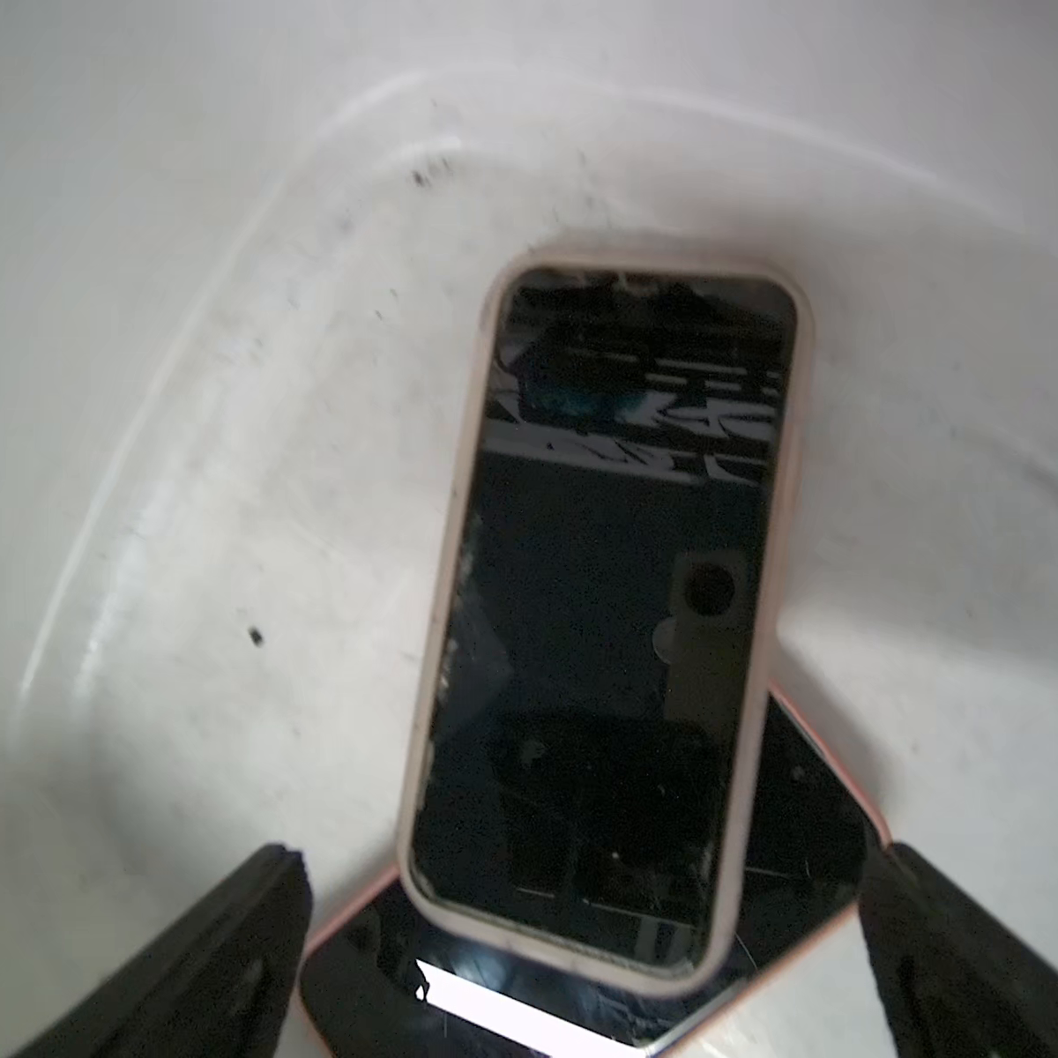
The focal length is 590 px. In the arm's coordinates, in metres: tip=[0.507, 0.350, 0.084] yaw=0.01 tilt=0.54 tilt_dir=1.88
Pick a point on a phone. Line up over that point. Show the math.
Phone: at (605, 567)
Where the gripper would land: (642, 783)
Error right in the picture: about -0.009 m
Error up in the picture: about 0.045 m
Picture right, in the arm's axes = (cos(yaw), sin(yaw)) = (cos(0.01), sin(0.01)) = (1.000, 0.010)
Picture up, in the arm's axes = (-sin(yaw), cos(yaw)) = (-0.010, 1.000)
Move = error right * picture right + error up * picture up = -0.009 * (1.000, 0.010) + 0.045 * (-0.010, 1.000) = (-0.009, 0.045) m
New position = tip + move = (0.507, 0.350) + (-0.009, 0.045) = (0.498, 0.395) m
Length of the move = sqrt((-0.009)^2 + 0.045^2) = 0.046 m
Lined up before the move (within 0.02 m)? 0.046 >= 0.02, so no
